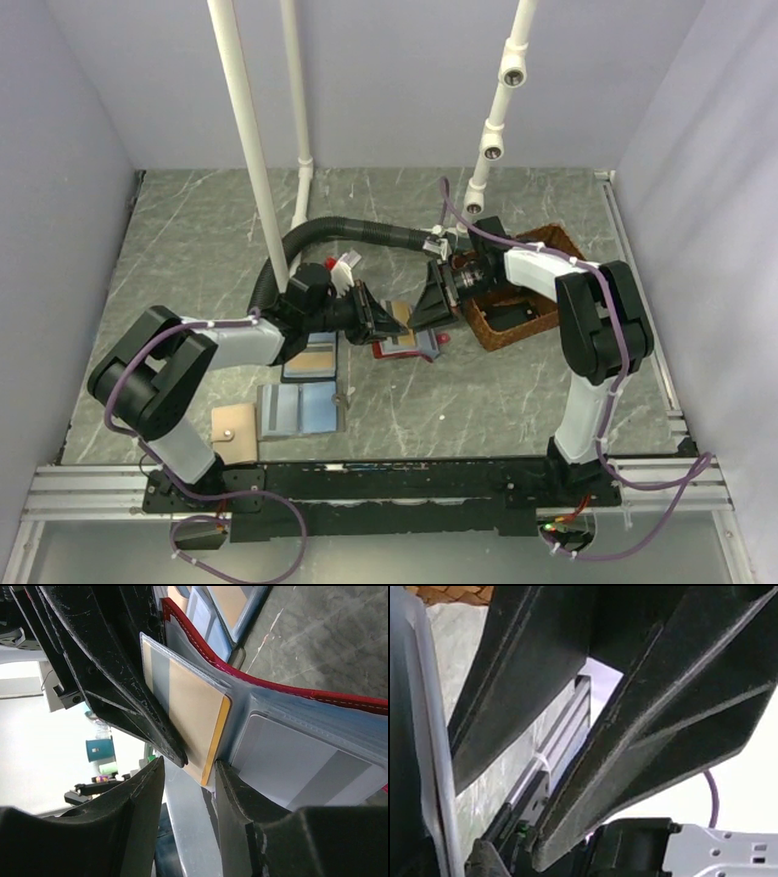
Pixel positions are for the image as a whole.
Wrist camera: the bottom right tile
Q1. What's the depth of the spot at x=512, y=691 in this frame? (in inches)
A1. 6.1 inches.

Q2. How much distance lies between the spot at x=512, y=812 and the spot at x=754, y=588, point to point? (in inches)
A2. 15.7 inches.

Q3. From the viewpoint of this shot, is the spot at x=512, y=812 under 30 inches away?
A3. Yes.

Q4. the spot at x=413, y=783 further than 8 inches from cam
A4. No.

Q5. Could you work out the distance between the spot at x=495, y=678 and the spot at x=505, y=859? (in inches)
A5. 14.2 inches.

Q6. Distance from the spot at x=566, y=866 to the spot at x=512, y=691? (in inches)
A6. 13.6 inches.

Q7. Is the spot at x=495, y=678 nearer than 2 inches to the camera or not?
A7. No.

